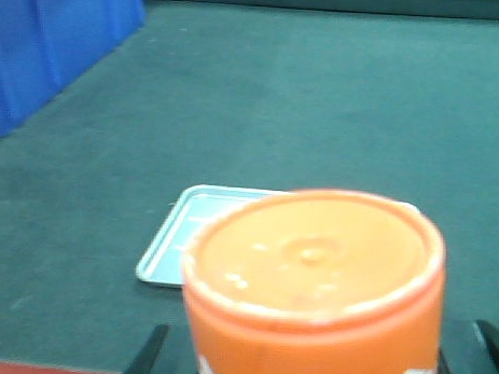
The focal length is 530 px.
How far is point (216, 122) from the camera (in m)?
0.675
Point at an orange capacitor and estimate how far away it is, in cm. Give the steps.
Position in the image: (313, 289)
Edge pixels: (194, 339), (438, 339)
Span in the image = 438 − 194 = 244 px
Real span ≈ 3.7 cm
Depth = focal length × real span ÷ span in the image = 530 × 3.7 ÷ 244 = 8.0 cm
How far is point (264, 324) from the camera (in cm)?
7.1
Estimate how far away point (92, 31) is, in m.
0.786
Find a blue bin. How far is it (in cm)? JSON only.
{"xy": [42, 26], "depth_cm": 66.1}
